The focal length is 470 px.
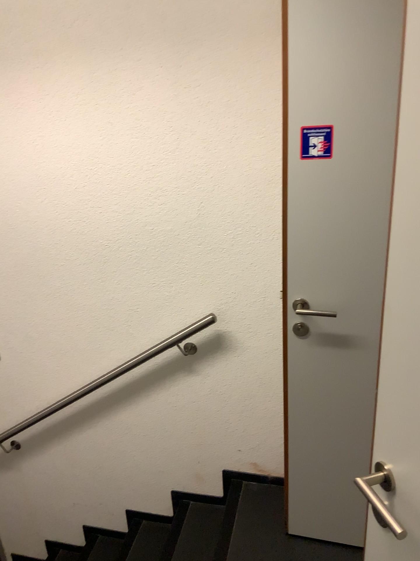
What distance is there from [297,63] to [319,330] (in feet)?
2.65

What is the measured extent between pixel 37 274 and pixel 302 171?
49.7 inches

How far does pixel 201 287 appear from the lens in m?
1.88

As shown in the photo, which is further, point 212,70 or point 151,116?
point 151,116

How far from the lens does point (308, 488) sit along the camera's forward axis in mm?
1770

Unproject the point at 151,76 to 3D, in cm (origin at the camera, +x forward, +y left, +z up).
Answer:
(163, 20, 69)

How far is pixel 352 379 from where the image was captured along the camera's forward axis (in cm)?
156

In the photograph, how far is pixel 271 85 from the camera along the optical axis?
1526mm

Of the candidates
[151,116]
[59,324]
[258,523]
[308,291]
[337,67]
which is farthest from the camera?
[59,324]

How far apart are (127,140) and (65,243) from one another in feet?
1.70

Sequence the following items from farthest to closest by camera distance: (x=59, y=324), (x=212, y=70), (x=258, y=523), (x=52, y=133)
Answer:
(x=59, y=324), (x=258, y=523), (x=52, y=133), (x=212, y=70)

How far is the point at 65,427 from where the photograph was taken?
232 centimetres

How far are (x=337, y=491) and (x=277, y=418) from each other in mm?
339

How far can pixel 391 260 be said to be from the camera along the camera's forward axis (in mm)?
713

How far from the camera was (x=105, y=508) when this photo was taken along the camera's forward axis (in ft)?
8.07

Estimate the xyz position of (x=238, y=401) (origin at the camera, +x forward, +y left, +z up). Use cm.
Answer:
(203, -13, -55)

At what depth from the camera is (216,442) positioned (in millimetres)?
2135

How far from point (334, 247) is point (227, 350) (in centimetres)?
74

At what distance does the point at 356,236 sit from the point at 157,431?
136 centimetres

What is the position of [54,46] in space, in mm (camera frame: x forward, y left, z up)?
(1675, 556, 821)

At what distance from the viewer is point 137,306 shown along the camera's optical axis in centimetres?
198

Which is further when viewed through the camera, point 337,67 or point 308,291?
point 308,291

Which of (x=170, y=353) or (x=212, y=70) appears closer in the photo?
(x=212, y=70)
